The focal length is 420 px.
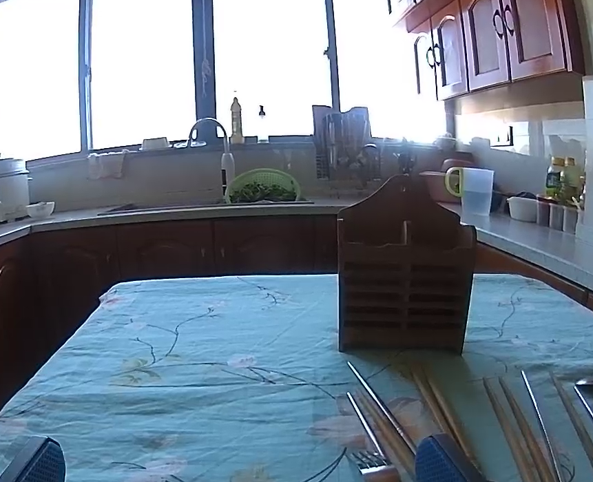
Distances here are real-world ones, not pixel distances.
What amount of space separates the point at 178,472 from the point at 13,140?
7.738ft

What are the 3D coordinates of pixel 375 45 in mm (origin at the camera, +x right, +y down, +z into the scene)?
(429, -1029, 2038)

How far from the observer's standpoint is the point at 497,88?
4.834 feet

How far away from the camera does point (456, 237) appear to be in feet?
1.583

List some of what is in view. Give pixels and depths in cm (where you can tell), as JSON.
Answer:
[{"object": "fork", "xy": [379, 469], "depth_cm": 25.2}, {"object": "sink", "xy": [208, 204]}, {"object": "slatted wooden utensil holder", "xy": [403, 276], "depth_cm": 45.5}]

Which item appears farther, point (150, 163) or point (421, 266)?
point (150, 163)

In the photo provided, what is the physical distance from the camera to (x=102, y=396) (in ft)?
1.138

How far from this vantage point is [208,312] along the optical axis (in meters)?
0.589

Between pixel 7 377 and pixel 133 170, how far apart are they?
3.714 ft

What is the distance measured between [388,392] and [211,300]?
1.128 ft

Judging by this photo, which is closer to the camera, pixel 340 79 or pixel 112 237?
pixel 112 237

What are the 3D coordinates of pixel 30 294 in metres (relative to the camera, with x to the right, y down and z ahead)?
(-1.046, 0.178, 1.436)

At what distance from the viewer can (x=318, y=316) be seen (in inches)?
22.74

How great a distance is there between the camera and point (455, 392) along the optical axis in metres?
0.372

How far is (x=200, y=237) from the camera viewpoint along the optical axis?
1.535 m

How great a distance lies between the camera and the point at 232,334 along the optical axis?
1.663 ft

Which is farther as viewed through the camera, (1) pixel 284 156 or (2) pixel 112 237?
(1) pixel 284 156

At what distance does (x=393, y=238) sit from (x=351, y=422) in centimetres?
23.7
